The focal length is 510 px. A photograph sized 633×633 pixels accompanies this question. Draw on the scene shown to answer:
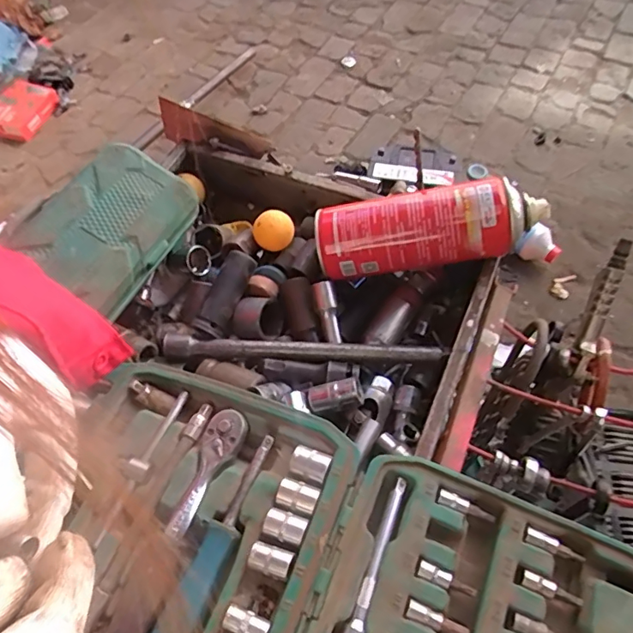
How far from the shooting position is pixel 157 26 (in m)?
2.04

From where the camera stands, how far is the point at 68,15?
2055 mm

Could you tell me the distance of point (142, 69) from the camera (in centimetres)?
181.5

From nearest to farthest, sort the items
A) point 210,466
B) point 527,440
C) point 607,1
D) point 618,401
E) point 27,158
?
point 210,466 → point 527,440 → point 618,401 → point 27,158 → point 607,1

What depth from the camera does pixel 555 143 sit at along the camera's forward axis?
5.377 feet

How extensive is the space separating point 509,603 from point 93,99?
6.344 feet

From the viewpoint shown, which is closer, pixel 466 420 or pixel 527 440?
pixel 466 420

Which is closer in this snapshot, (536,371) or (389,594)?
(389,594)

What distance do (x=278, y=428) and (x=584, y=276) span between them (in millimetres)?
1239

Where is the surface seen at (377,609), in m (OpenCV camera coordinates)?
(0.034, 0.162, 0.284)

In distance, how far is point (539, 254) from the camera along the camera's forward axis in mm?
1373

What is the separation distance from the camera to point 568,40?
213.6 cm

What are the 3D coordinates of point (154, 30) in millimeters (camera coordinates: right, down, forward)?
(-636, -1125, 2018)

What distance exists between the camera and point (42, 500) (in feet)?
0.83

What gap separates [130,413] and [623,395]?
1140 millimetres

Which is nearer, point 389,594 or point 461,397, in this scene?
point 389,594

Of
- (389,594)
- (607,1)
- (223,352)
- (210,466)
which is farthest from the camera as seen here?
(607,1)

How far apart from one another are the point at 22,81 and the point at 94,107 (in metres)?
0.25

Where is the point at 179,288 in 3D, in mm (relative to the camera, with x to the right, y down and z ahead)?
(-132, -27, 496)

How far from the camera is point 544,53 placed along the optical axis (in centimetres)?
200.3

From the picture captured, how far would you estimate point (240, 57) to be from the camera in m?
1.75

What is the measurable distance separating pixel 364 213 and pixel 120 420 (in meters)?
0.25

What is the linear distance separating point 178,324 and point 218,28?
1.81m
